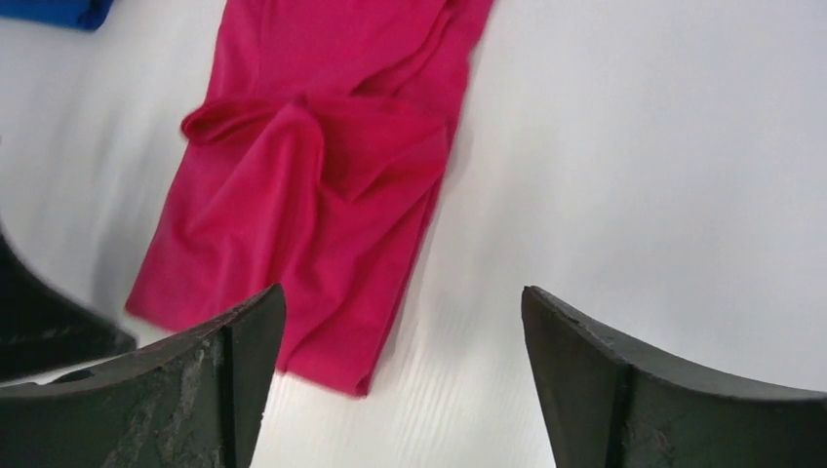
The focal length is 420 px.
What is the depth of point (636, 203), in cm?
25.2
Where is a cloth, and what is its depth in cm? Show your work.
Pixel: (320, 131)
Endpoints: (184, 123), (435, 202)
Size in pixels = √((435 - 184)² + (202 - 123)²) = 263 px
Actual size ≈ 18.6 cm
Distance = focal length × actual size / size in pixels = 420 × 18.6 / 263 = 29.7 cm
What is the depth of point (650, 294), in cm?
24.3
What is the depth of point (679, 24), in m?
0.26
